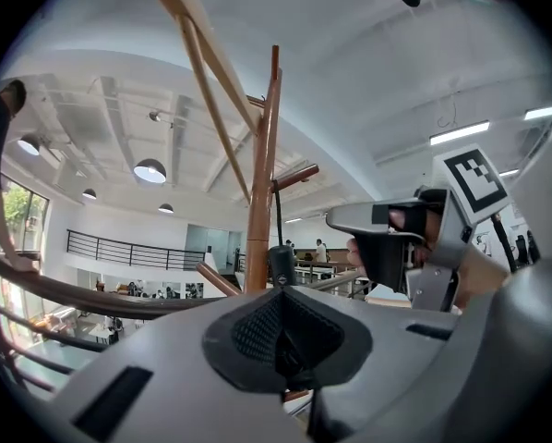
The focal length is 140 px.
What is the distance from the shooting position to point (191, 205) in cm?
533.1

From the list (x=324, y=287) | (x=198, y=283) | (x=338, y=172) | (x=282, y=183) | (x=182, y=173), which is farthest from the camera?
(x=198, y=283)

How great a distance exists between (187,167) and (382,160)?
570.7 centimetres

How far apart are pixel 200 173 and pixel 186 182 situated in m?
0.974

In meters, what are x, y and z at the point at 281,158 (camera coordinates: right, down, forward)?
(0.125, -1.603, 3.361)

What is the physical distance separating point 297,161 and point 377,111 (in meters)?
2.138

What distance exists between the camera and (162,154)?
3.178 metres

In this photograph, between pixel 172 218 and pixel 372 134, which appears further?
pixel 172 218

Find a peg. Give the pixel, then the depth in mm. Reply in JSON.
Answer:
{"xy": [296, 177], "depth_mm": 218}

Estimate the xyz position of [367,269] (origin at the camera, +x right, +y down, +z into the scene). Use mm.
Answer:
(108, 58, 142)

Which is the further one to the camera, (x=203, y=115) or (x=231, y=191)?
(x=231, y=191)

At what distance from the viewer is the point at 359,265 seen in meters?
0.160

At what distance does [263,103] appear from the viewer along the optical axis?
0.852 ft

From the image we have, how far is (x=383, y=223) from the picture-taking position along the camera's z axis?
113mm

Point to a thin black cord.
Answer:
[279, 219]

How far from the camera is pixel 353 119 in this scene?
2.076 metres

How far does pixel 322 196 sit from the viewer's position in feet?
16.574

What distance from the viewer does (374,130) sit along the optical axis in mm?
2206

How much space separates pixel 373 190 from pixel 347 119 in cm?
145.3
